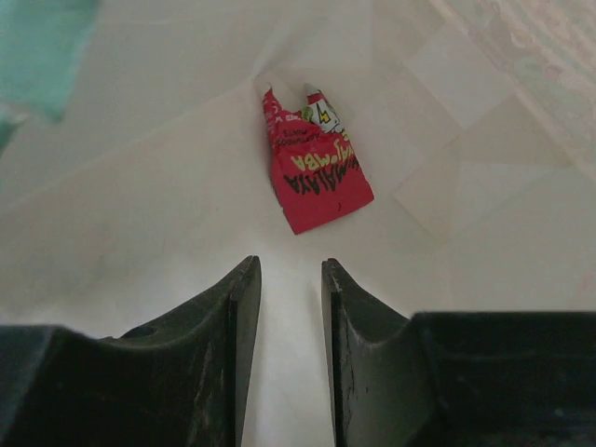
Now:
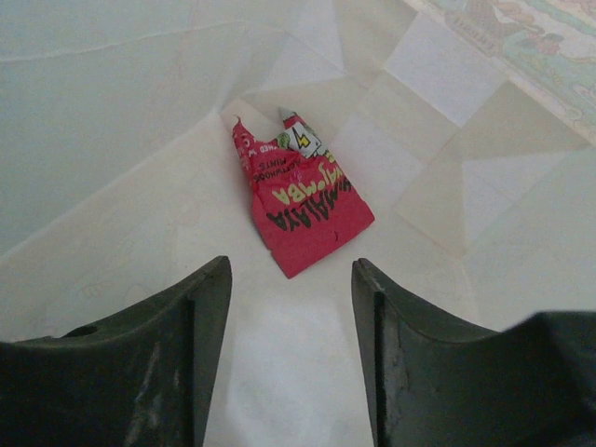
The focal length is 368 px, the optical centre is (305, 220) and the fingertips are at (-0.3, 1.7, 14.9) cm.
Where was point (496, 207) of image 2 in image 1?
[483, 206]
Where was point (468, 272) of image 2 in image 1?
[449, 258]
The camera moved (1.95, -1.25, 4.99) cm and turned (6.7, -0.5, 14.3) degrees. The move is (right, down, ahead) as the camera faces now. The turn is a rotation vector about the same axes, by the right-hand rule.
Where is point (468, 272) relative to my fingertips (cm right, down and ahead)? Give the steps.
Match in image 1: (449, 258)
Lens distortion: small
With the camera's turn undone = (449, 258) rotated by (-6.7, 0.5, -14.3) degrees = (465, 264)
Shift in y = 264 - 272 = -8 px, too small to triangulate
Estimated depth ≈ 28.4 cm
Right of the camera ≈ 12.8 cm
Down from the camera ≈ 4.0 cm
Offset = (right, down, depth) - fingertips = (12.8, 4.0, 28.4) - (-0.3, 1.7, 14.9) = (13.1, 2.3, 13.5) cm
If I closed now, would that point be between the fingertips? no
